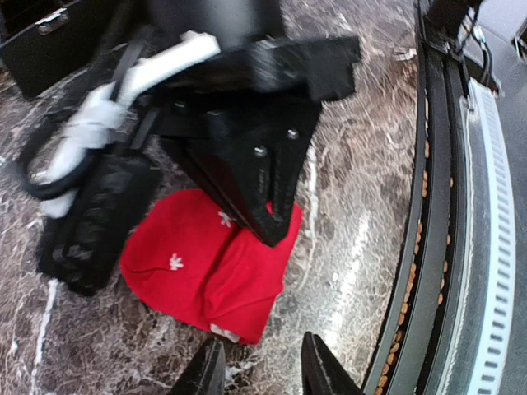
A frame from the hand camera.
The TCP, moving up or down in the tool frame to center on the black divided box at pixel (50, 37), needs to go 15.1 cm up.
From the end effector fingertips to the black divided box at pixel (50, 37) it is 31.3 cm.
